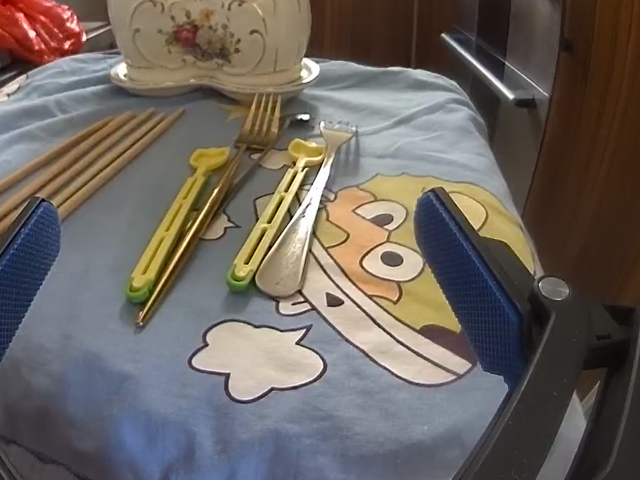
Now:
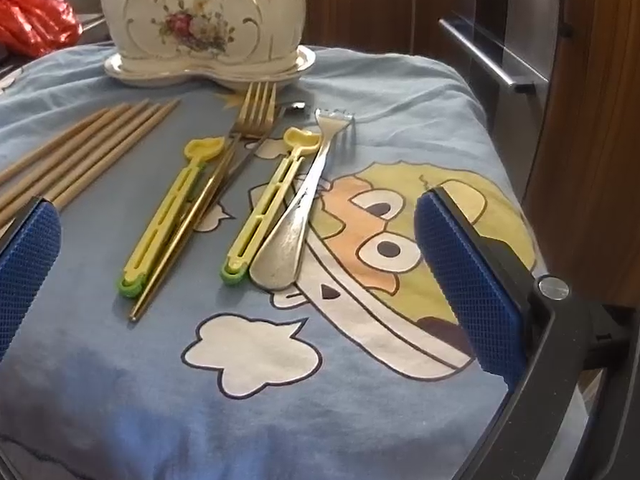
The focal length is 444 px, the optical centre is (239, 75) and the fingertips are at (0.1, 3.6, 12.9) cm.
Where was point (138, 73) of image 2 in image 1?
[144, 82]
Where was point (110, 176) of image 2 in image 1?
[116, 184]
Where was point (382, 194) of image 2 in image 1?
[385, 205]
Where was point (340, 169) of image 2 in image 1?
[343, 180]
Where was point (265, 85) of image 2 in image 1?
[270, 97]
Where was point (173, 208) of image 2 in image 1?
[180, 216]
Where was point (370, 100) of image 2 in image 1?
[373, 112]
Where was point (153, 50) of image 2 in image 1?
[158, 60]
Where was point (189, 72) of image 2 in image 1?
[194, 82]
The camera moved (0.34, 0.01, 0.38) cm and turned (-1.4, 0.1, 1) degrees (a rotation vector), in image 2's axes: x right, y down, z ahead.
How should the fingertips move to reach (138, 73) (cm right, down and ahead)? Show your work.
Match in image 1: (144, 82)
Lens distortion: small
Without the rotation = (144, 82) rotated by (1.4, -0.1, -1) degrees = (143, 73)
Disparity in x = 143 - 138 = 5 px, too small to triangulate
Depth by eye ~ 36.7 cm
Right of the camera ~ -8.5 cm
Down from the camera ~ -0.2 cm
From the fingertips = (right, down, depth) - fingertips = (-8.5, -0.2, 36.7) - (0.1, 3.6, 12.9) = (-8.6, -3.8, 23.8) cm
Between the fingers? no
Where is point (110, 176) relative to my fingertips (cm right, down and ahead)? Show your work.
Match in image 1: (116, 184)
Lens distortion: small
Without the rotation = (116, 184) rotated by (1.4, -0.1, -1) degrees = (118, 175)
Disparity in x = 118 - 110 = 8 px, too small to triangulate
Depth by eye ~ 24.7 cm
Right of the camera ~ -7.5 cm
Down from the camera ~ 5.9 cm
From the fingertips = (right, down, depth) - fingertips = (-7.5, 5.9, 24.7) - (0.1, 3.6, 12.9) = (-7.6, 2.3, 11.8) cm
Between the fingers? no
